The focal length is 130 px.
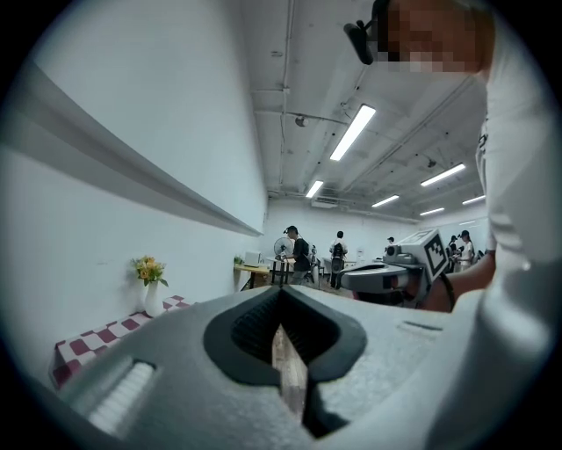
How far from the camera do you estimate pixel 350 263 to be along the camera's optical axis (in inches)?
187.28

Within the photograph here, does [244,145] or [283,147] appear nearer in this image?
[244,145]

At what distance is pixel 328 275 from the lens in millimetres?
4741

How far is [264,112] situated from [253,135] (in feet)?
1.29

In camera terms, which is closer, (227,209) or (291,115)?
(227,209)

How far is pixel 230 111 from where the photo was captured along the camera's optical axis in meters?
0.94

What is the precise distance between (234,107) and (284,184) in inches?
135.53

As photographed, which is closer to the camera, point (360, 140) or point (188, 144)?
point (188, 144)

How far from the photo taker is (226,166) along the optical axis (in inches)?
45.18

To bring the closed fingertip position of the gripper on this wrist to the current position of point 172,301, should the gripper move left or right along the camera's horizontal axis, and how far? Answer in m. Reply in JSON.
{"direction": "left", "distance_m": 0.722}

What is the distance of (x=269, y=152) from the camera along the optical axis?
2.73m

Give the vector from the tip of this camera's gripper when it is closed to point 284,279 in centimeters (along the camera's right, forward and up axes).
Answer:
(9.2, 362.5, -159.8)

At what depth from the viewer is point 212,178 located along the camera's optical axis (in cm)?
93.2

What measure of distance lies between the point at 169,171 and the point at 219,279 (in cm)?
145.3

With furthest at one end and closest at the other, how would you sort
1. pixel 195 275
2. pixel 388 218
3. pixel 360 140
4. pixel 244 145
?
pixel 388 218 > pixel 360 140 > pixel 244 145 > pixel 195 275

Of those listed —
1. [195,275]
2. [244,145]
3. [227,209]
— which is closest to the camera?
[195,275]

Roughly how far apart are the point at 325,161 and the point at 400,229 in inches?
199.03

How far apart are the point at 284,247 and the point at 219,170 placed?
4028 mm

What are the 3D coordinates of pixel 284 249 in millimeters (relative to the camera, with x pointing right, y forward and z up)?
(123, 4761, -916)

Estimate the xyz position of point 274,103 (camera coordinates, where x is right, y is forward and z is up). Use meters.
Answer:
(-0.100, 1.476, 1.695)

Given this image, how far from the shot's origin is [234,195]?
1.44 meters

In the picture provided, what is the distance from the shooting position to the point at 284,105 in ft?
4.67

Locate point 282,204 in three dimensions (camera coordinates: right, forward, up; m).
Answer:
(0.029, 5.029, 0.757)

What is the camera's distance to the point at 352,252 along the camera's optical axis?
15.818 ft

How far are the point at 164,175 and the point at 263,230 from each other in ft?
14.46

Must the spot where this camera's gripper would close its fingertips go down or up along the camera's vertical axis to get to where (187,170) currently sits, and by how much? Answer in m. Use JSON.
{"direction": "up", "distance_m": 0.352}

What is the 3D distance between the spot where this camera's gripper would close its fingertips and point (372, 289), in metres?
0.13
